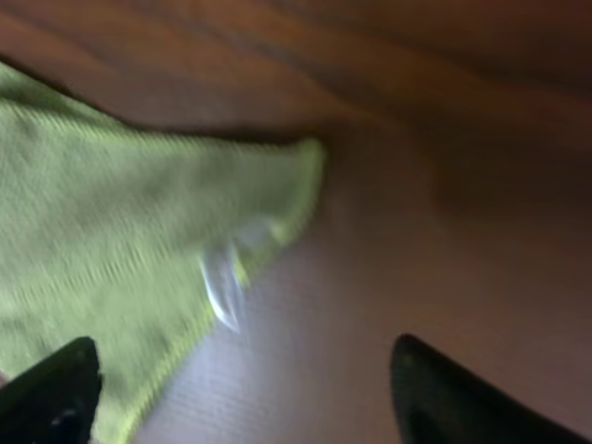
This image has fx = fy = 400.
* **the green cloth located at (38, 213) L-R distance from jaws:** 8.4 cm to the left.
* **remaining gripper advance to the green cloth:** 8.0 cm.
